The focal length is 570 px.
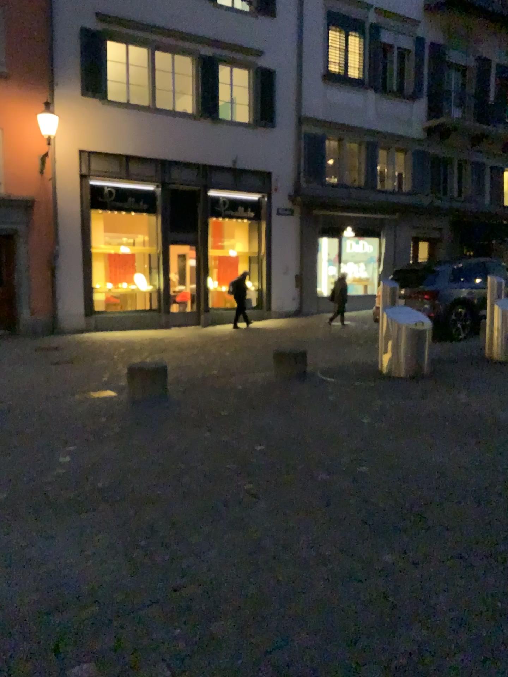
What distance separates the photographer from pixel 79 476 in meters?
4.03

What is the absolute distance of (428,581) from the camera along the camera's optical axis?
97.2 inches

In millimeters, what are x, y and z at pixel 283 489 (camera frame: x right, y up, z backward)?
(196, -1029, -3684)

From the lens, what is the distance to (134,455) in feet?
14.9

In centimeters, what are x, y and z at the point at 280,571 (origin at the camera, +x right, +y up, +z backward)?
(13, -110, -259)

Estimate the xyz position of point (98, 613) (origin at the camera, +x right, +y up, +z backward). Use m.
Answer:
(-0.63, -1.14, -2.29)

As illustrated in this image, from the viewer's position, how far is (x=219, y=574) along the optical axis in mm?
2578

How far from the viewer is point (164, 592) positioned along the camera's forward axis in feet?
8.00

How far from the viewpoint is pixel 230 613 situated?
2.27m

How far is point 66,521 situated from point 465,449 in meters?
2.90

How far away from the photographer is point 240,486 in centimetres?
376

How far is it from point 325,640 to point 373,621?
0.23m

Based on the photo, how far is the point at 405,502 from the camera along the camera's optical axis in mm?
3371

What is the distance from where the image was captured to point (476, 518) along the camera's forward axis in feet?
10.2

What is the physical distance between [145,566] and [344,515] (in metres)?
1.16
